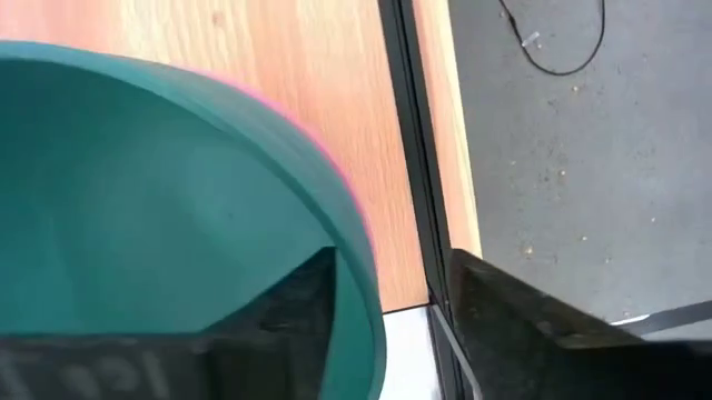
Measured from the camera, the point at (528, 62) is 1.038 m away.
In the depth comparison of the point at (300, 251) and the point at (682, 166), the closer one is the point at (300, 251).
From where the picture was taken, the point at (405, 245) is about 0.203 m away.
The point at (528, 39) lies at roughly 1.023 m from the camera.
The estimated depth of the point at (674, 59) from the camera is 1.045 m.
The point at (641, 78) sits 1.054 m from the camera.
